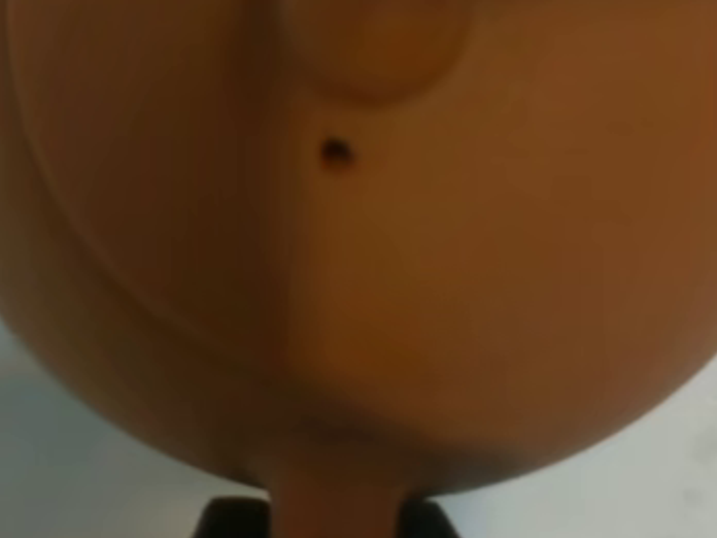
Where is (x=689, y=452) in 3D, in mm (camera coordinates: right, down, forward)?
(58, 32, 227)

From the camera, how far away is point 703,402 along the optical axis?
0.225m

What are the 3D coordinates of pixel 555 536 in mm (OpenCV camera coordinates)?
(36, 49, 235)

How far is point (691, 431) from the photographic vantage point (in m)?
0.227

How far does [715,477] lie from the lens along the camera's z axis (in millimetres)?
227

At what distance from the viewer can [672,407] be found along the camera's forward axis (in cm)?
22.6

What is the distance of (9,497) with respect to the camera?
24.8 cm

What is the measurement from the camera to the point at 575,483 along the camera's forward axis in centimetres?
23.2

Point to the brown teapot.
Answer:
(371, 112)

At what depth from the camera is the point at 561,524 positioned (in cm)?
23.5

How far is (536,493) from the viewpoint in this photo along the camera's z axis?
0.768 ft
